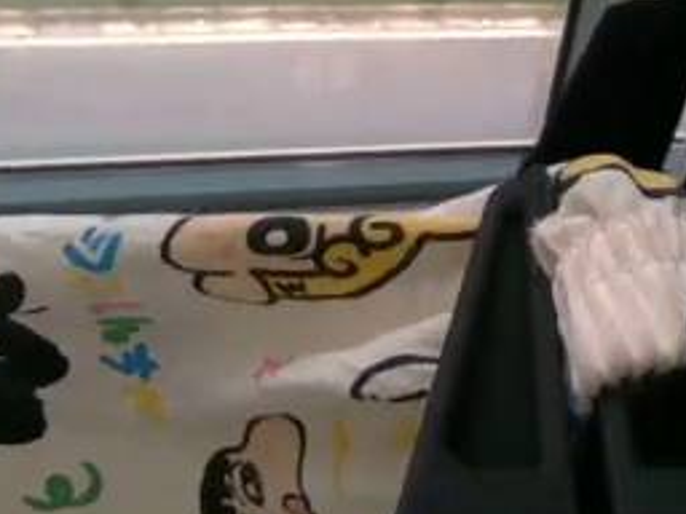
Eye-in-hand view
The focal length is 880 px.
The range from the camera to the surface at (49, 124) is 1.69 metres.
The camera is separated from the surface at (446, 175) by 1.74 metres.
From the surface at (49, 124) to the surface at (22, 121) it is 0.04 metres.
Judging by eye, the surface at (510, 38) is 1.60 metres from the camera.
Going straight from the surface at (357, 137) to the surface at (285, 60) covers 0.24 metres.
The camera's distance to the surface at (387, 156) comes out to 1.78 metres.
